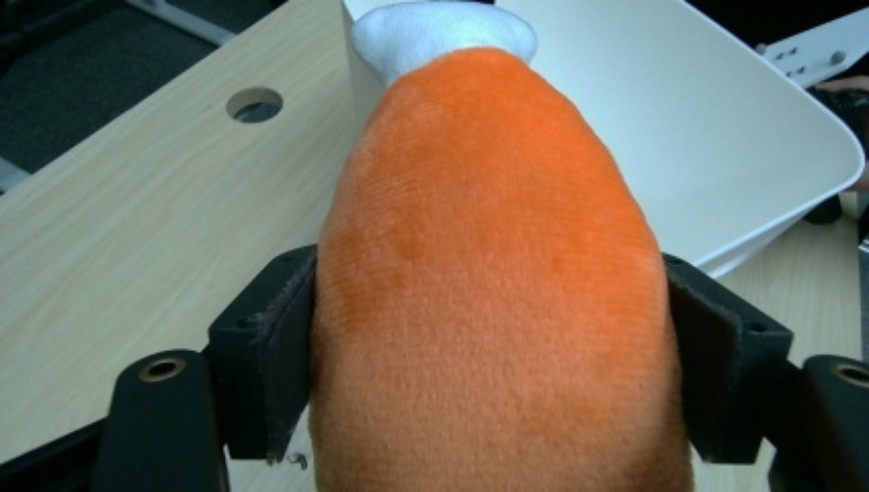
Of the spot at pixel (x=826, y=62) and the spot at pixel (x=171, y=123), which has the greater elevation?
the spot at pixel (x=826, y=62)

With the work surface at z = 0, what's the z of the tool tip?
approx. 181 millimetres

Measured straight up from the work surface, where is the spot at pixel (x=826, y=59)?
approx. 132 millimetres

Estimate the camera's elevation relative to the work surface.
approx. 278 millimetres

